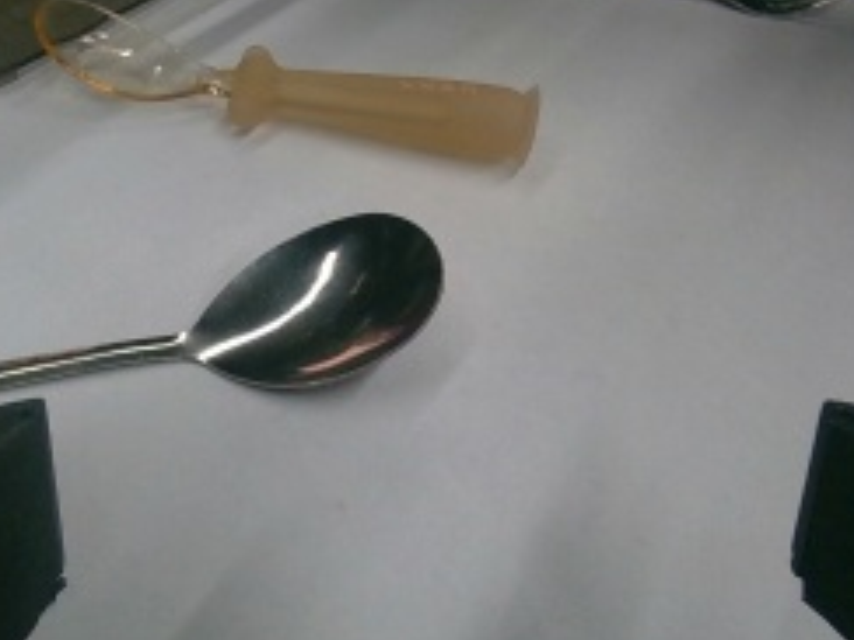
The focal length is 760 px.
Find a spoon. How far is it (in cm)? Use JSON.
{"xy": [456, 120], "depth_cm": 19.4}
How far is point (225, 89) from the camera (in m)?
0.200
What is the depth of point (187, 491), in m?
0.137
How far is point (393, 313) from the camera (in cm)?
15.0
